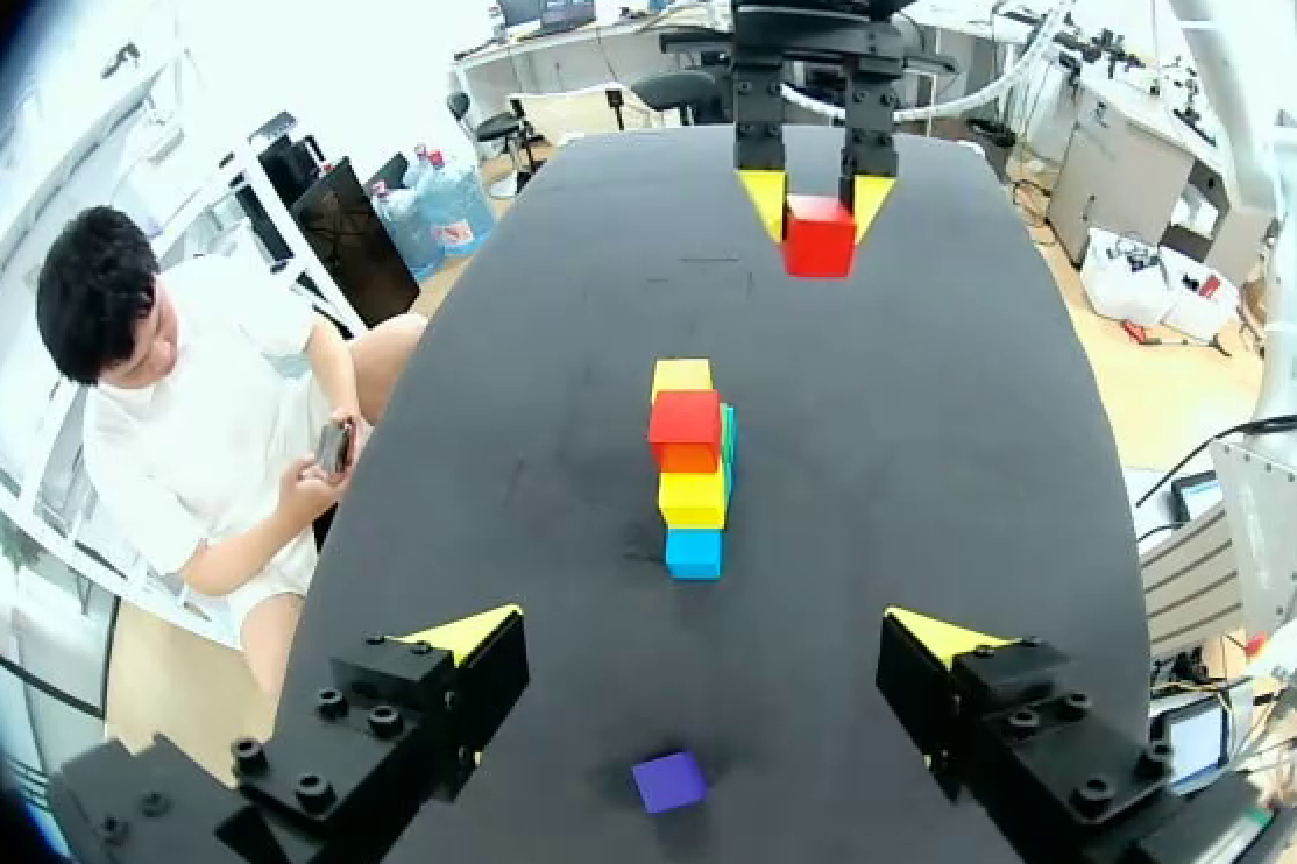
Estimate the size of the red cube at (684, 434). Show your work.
Actual span ≈ 3.8 cm
Edges: (684, 392), (684, 471)
Apparent span = 471 - 392 = 79 px
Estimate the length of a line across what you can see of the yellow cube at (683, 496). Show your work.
Actual span ≈ 3.2 cm
Edges: (660, 496), (725, 496)
Apparent span = 725 - 660 = 65 px
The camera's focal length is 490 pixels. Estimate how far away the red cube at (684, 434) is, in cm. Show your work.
Distance = focal length × actual span / apparent span = 490 × 3.8 / 79 = 23.6 cm
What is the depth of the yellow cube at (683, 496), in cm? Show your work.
Distance = focal length × actual span / apparent span = 490 × 3.2 / 65 = 24.1 cm
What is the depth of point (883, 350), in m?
0.388
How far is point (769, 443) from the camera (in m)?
0.352
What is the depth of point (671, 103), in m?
1.388
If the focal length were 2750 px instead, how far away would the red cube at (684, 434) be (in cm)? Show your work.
Distance = focal length × actual span / apparent span = 2750 × 3.8 / 79 = 132.3 cm
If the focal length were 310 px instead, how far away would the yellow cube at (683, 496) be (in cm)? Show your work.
Distance = focal length × actual span / apparent span = 310 × 3.2 / 65 = 15.3 cm
